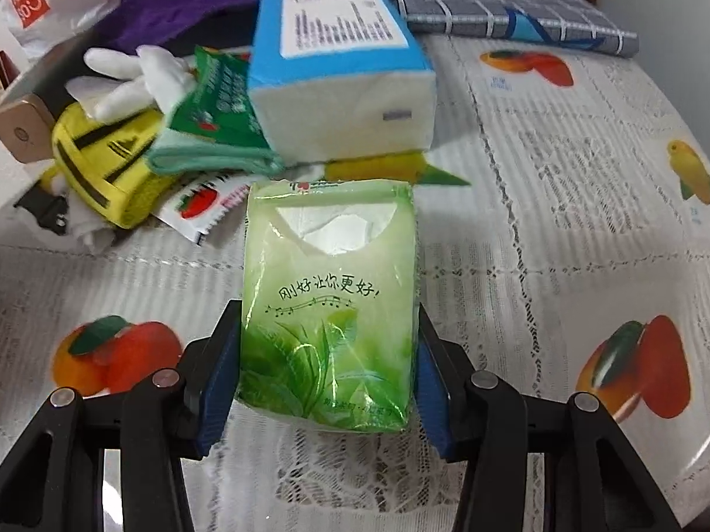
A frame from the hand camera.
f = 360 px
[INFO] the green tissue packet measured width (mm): 53
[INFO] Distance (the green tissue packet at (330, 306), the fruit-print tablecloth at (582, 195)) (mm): 160
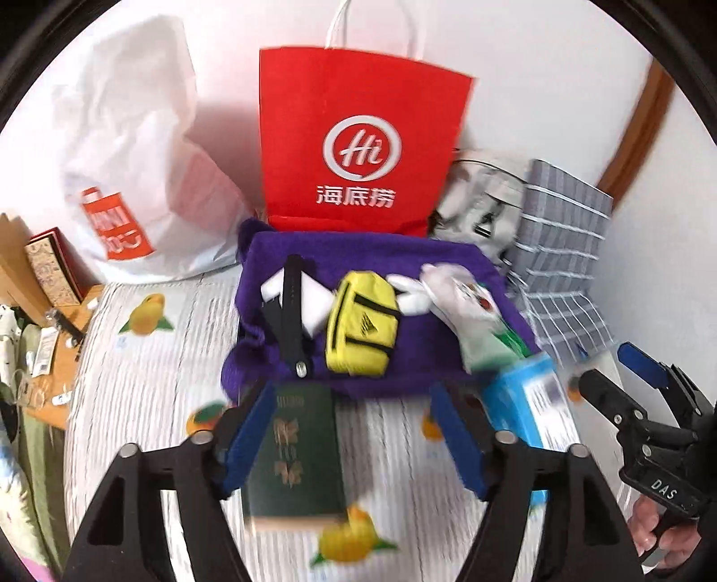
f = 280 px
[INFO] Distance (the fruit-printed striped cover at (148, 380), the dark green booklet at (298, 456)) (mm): 205
